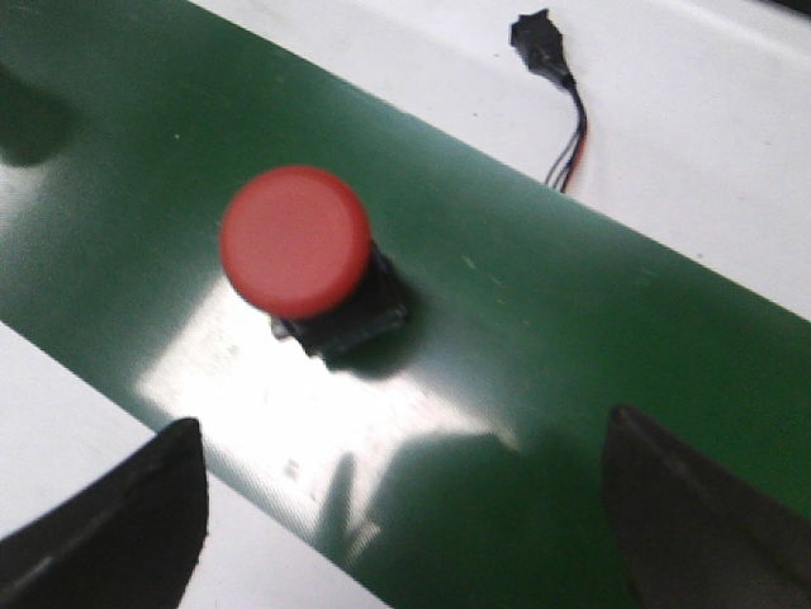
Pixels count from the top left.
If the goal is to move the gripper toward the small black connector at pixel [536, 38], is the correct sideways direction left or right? Right
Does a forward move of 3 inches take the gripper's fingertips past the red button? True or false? True
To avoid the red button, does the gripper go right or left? Right
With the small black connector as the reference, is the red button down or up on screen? Down
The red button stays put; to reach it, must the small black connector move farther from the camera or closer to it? Closer
